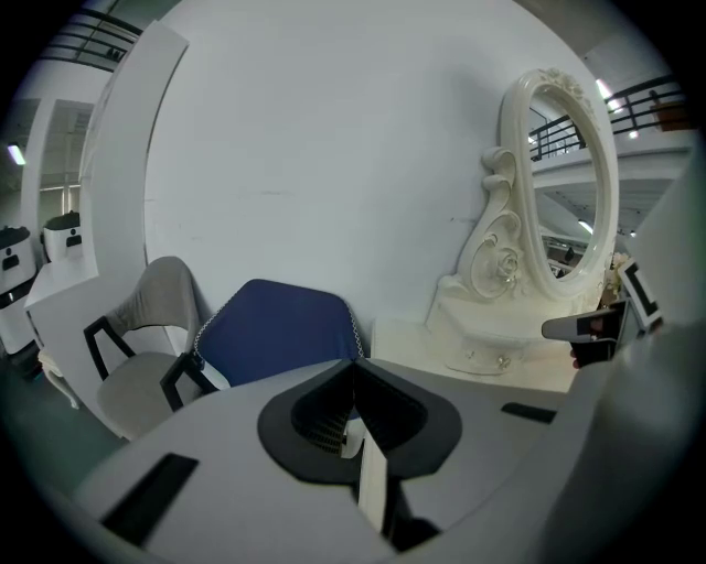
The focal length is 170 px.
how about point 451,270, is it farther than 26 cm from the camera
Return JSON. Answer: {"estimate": true}
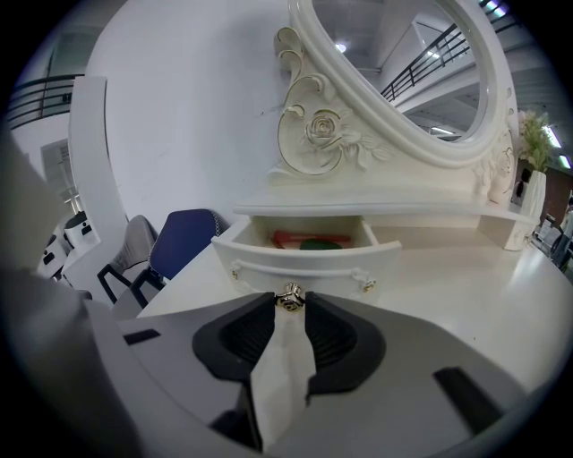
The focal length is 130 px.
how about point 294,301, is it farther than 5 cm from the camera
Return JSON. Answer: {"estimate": true}
